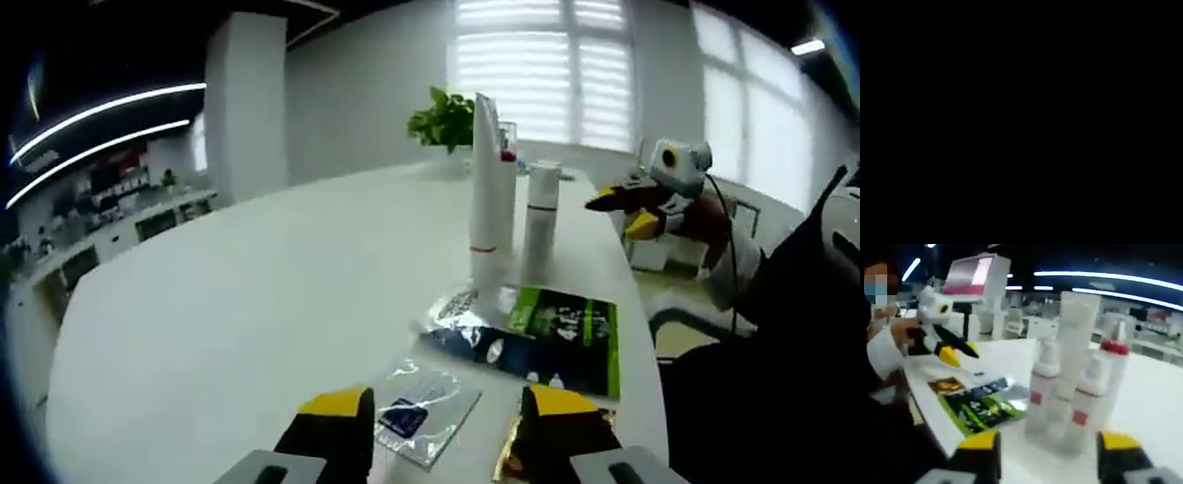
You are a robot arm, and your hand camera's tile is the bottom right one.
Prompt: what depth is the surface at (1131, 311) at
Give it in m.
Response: 3.987 m.

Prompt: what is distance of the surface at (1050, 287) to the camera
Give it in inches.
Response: 189.5 in.

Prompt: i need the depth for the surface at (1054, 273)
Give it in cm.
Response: 456.0 cm.

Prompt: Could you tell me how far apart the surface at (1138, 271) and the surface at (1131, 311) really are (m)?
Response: 1.203 m.

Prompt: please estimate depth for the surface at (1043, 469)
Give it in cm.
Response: 15.8 cm.

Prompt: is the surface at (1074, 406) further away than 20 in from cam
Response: No.

